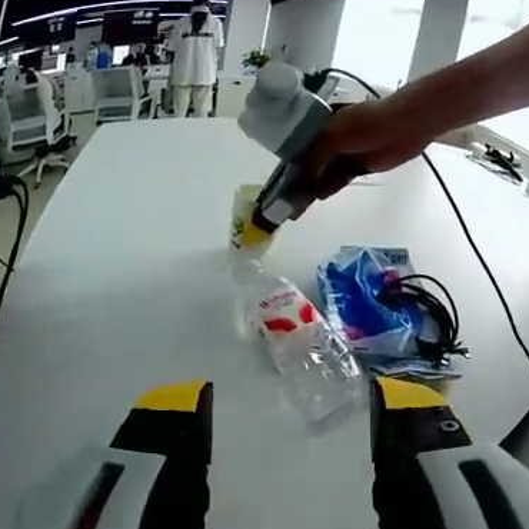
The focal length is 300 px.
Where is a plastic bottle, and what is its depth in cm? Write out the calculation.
Location: (322, 378)
Opposite edges: (267, 346), (322, 316)
Apparent span = √((322 − 267)² + (346 − 316)²) = 63 px
True span ≈ 5.4 cm
Distance = focal length × true span / apparent span = 300 × 5.4 / 63 = 25.7 cm
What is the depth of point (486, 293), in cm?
41.5
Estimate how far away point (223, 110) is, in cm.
293.7
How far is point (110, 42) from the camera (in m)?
2.105
